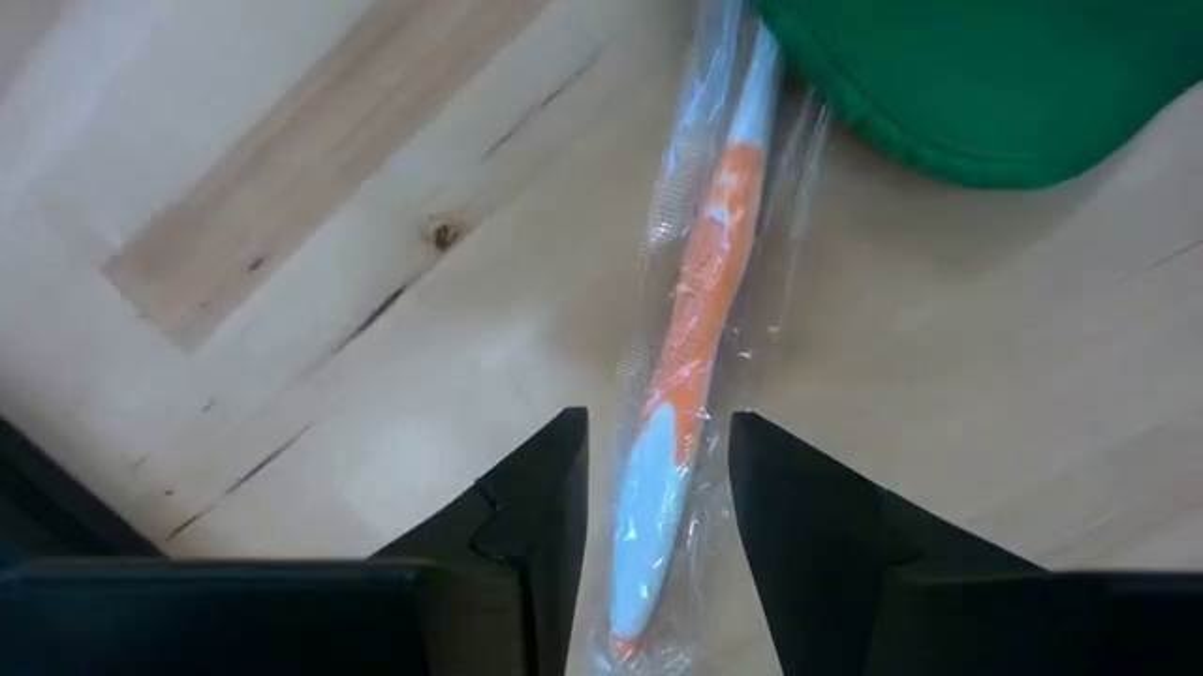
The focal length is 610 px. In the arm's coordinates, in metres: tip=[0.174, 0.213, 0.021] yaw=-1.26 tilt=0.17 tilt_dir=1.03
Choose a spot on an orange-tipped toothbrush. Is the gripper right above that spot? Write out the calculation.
Orange-tipped toothbrush: at (653, 487)
Where the gripper would land: (663, 427)
Gap right in the image ≈ -0.002 m
Gap up in the image ≈ -0.013 m
Image right, in the arm's axes = (cos(yaw), sin(yaw)) = (cos(-1.26), sin(-1.26)) = (0.306, -0.952)
Image up, in the arm's axes = (-sin(yaw), cos(yaw)) = (0.952, 0.306)
Move = gap right · image right + gap up · image up = -0.002 · (0.306, -0.952) + (-0.013) · (0.952, 0.306) = (-0.013, -0.002) m
Goal = tip + move = (0.174, 0.213) + (-0.013, -0.002) = (0.161, 0.211) m
Length of the move = √((-0.013)² + (-0.002)²) = 0.013 m
Lined up (within 0.02 m)? 0.013 < 0.02, so yes
